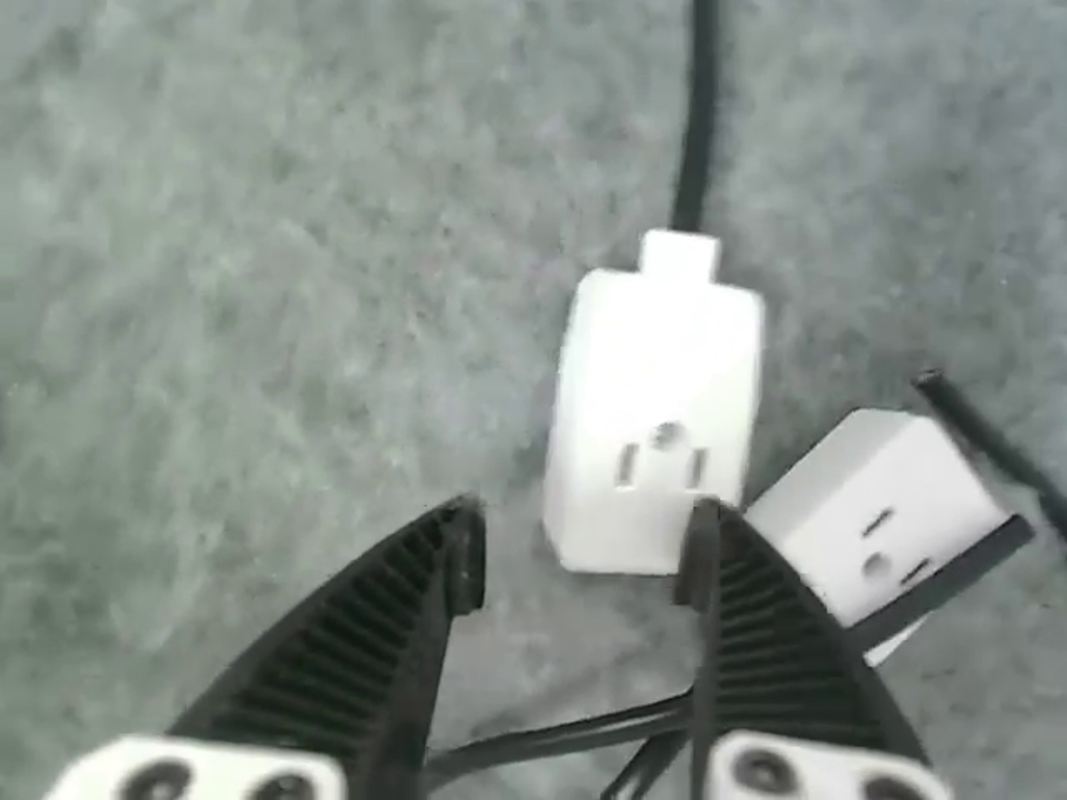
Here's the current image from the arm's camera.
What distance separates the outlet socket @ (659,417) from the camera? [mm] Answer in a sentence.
The depth is 124 mm.

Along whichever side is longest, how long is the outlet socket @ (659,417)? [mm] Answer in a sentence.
It measures roughly 58 mm.

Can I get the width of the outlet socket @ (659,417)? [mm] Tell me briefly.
34 mm or so.

